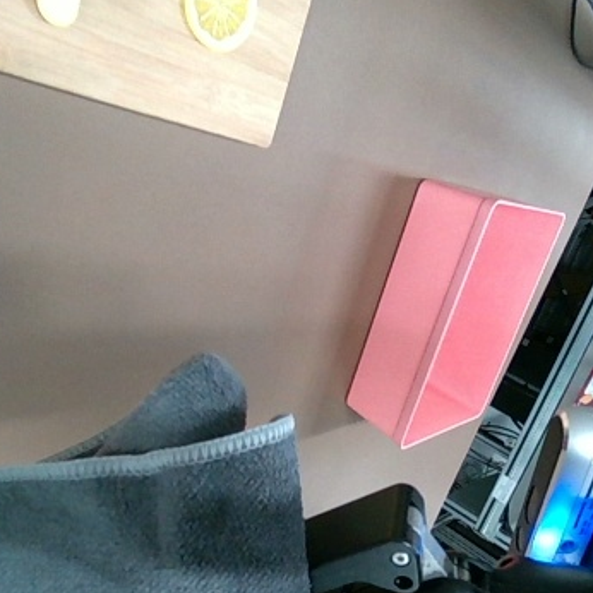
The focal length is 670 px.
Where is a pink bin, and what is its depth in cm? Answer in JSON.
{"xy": [429, 304], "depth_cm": 75.3}
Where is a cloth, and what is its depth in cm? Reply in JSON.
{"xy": [170, 515], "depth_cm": 18.7}
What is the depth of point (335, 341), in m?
0.761
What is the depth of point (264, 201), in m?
0.578
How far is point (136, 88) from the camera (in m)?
0.416
